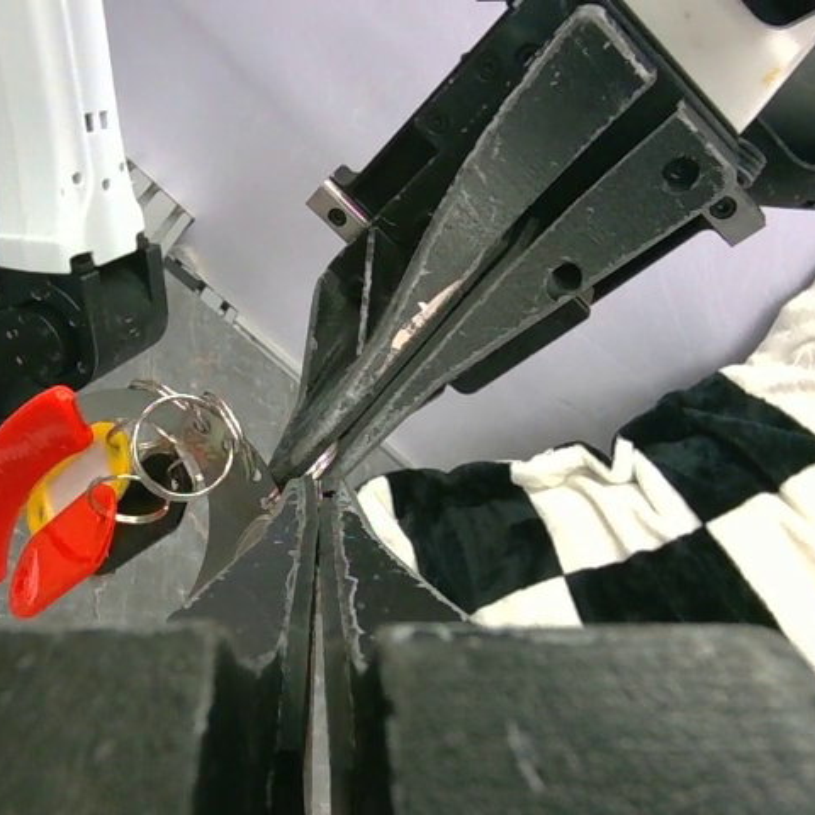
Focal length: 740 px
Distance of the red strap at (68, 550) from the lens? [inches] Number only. 6.6
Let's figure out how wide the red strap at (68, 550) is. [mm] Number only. 16
